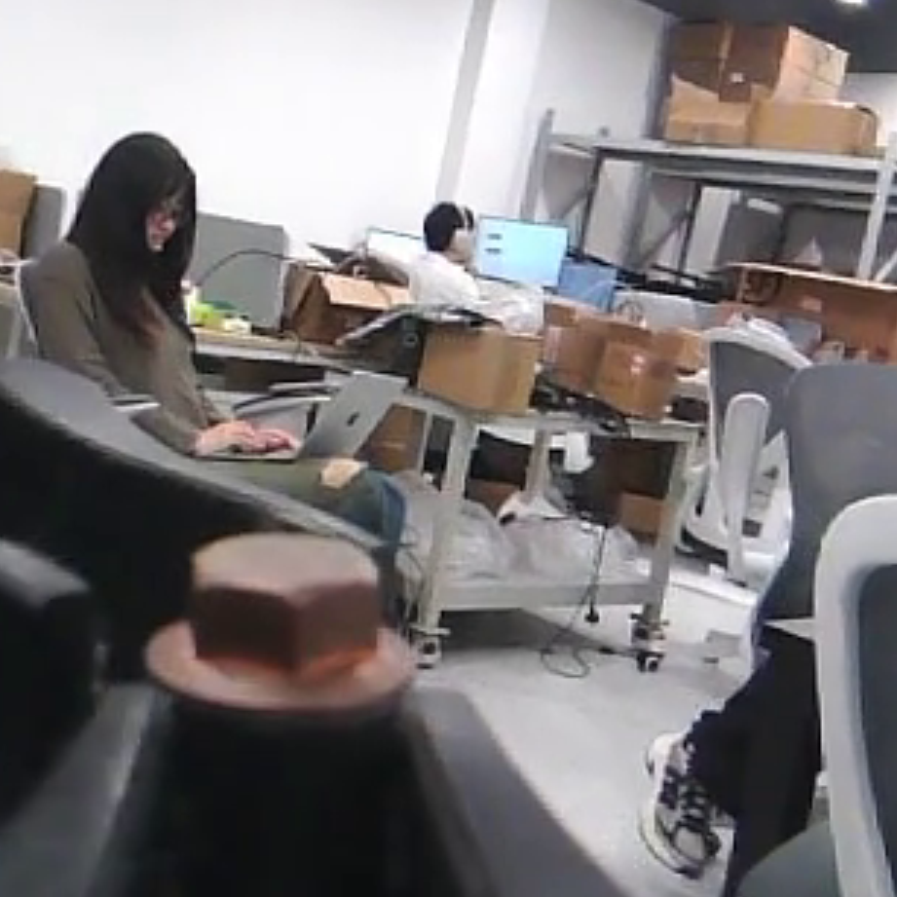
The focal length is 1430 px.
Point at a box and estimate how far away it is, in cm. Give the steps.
Location: (480, 369)
Endpoints: (422, 357), (534, 379)
Span in the image = √((534 - 422)² + (379 - 357)²) = 114 px
Actual span ≈ 29.7 cm
Depth = focal length × actual span / span in the image = 1430 × 29.7 / 114 = 372.6 cm
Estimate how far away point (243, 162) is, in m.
5.785
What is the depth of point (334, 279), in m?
3.929
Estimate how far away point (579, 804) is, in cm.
298.1
